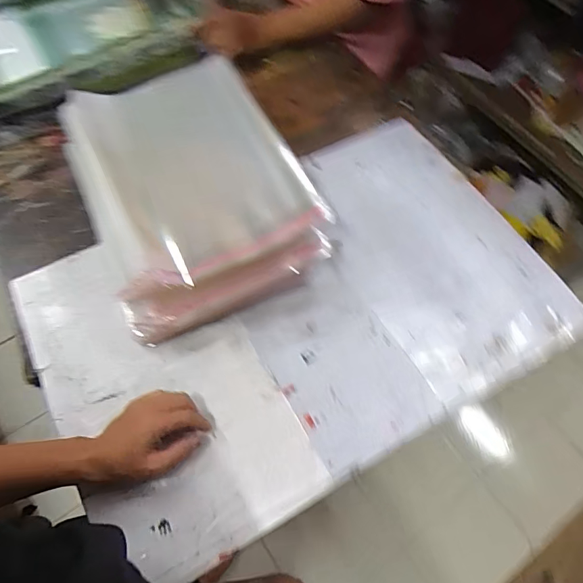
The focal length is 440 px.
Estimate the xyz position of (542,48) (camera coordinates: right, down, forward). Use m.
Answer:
(0.817, -0.791, 1.415)

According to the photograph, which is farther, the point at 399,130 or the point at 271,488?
the point at 399,130

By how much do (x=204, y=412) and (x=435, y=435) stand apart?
3.015 feet

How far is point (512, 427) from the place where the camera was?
1510 mm

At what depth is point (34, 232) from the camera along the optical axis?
0.708m

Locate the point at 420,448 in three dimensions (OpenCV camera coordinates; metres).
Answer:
(0.369, 0.450, 1.247)

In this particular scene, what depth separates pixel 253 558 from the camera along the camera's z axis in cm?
117.6

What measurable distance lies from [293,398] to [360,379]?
8.9 cm

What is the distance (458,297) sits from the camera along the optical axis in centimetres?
64.3

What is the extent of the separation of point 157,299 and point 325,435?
269 millimetres

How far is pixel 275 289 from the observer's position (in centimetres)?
61.4

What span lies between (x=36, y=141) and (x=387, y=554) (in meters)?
1.286

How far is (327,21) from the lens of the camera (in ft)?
3.062

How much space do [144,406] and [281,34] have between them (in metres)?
0.885

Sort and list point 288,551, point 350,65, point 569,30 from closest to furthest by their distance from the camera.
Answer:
point 350,65
point 288,551
point 569,30

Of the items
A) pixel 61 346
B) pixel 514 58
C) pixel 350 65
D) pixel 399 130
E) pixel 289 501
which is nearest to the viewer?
pixel 289 501

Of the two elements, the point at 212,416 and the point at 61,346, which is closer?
the point at 212,416

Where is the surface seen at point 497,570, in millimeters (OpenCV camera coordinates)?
(537, 728, 1135)

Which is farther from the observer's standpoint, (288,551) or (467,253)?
(288,551)

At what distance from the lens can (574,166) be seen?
4.581 ft

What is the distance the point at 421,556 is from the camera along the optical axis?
3.790ft

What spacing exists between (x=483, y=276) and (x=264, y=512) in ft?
1.493

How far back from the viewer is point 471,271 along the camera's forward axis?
66.2 cm
